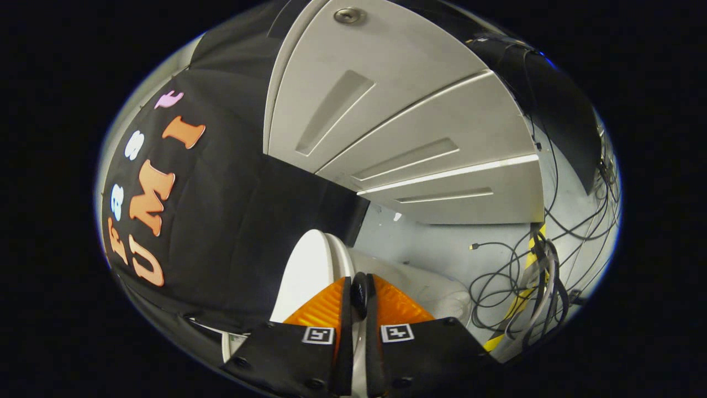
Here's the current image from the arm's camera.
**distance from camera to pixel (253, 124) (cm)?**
64.6cm

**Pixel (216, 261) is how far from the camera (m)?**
0.654m

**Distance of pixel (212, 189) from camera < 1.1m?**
yes

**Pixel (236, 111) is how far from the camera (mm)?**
572mm

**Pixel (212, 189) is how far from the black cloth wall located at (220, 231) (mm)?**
228mm

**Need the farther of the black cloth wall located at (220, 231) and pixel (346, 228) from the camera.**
pixel (346, 228)

